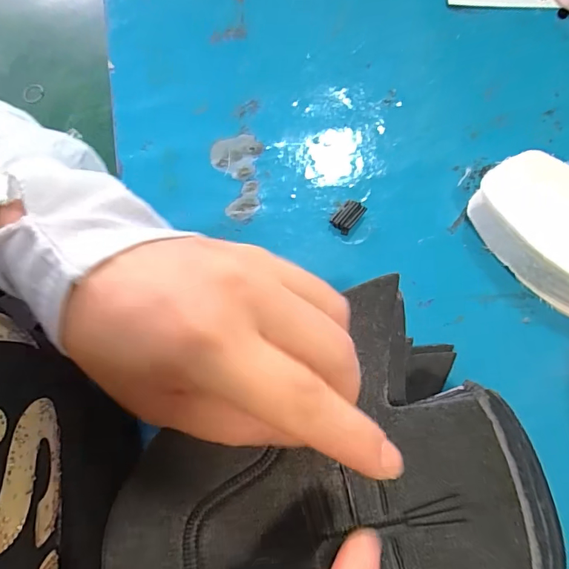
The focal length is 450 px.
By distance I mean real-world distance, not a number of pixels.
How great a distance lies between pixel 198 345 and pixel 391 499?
4.62 inches

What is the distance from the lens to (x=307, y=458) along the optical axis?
0.198 meters

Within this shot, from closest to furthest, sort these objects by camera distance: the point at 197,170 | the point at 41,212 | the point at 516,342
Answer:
the point at 41,212, the point at 516,342, the point at 197,170

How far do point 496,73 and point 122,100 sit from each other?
27.1 centimetres

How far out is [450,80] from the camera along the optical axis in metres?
0.320

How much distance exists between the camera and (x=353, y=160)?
310 mm

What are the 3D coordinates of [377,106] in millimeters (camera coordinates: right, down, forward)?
(66, -126, 316)

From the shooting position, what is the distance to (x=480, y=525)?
193 millimetres

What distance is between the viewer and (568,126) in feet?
1.020

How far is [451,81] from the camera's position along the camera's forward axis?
1.048 feet

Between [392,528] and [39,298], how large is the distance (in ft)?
0.563

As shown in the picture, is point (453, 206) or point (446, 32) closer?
point (453, 206)

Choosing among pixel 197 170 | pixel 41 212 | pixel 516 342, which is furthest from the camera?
pixel 197 170

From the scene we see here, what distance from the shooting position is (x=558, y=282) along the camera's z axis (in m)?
0.262

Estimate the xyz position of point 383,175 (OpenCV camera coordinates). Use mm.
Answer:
(68, -76, 309)

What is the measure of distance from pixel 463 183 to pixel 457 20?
0.132 meters

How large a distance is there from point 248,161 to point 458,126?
5.84 inches

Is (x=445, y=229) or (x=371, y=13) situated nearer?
(x=445, y=229)

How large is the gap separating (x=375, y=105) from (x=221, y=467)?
0.840ft

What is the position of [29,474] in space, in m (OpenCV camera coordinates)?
(-0.107, 0.080, 0.188)

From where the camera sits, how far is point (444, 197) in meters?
0.301

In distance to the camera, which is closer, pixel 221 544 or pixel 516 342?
pixel 221 544

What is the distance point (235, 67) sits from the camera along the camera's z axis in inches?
13.04
